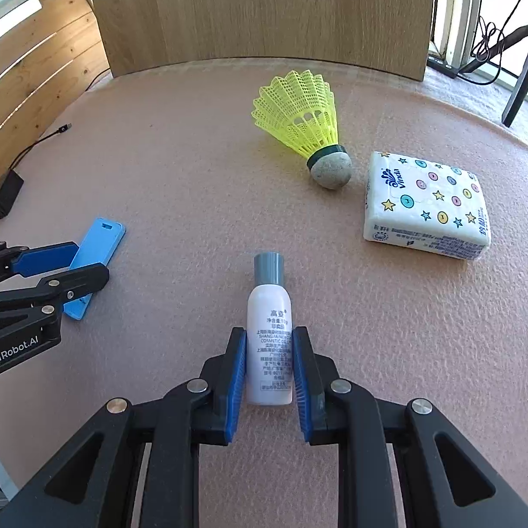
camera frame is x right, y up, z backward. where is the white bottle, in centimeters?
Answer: (0.1, -3.4, -10.9)
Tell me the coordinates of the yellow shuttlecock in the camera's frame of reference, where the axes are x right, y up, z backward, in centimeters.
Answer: (2.2, 9.2, -14.7)
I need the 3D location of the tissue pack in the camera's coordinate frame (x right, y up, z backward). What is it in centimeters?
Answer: (8.2, 3.2, -11.8)
